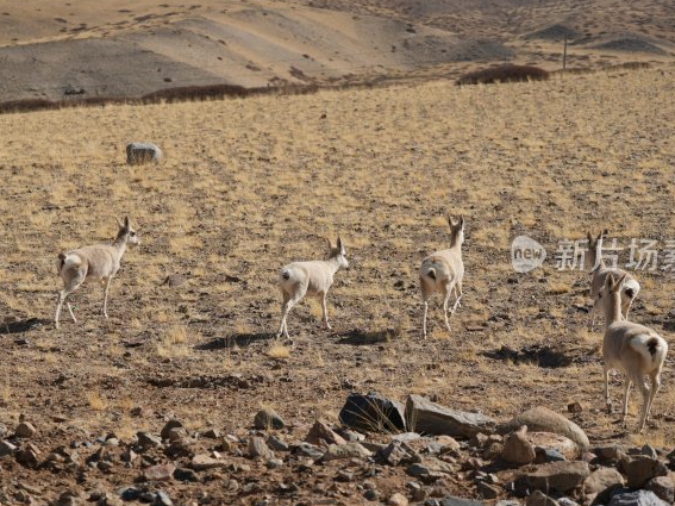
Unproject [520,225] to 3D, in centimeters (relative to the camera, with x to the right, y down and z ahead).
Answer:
(383, -57, 2119)

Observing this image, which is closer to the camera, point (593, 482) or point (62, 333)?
point (593, 482)

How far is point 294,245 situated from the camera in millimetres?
19514

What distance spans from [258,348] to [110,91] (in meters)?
61.1

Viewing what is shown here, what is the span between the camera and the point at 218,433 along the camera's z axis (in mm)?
9237

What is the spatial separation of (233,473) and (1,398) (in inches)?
158

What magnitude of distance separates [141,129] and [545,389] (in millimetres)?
27394

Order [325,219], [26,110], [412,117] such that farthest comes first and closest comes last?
1. [26,110]
2. [412,117]
3. [325,219]

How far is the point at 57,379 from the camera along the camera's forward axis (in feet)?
38.8

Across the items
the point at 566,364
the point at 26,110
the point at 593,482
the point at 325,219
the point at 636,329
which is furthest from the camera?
the point at 26,110

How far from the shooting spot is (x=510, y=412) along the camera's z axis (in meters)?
10.7

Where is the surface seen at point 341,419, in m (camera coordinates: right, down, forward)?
(0.03, 1.63, 9.83)

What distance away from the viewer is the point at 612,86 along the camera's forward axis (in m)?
46.7

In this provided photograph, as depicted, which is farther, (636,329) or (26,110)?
(26,110)

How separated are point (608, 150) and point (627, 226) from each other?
32.2 ft

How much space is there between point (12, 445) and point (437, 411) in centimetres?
389

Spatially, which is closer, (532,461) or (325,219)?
(532,461)

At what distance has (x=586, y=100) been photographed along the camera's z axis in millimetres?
42087

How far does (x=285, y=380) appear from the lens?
11.8 m

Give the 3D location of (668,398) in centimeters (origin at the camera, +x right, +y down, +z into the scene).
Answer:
(359, 158, 1108)

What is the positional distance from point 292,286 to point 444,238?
21.6ft

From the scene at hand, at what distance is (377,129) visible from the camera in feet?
117

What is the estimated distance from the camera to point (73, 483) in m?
8.13
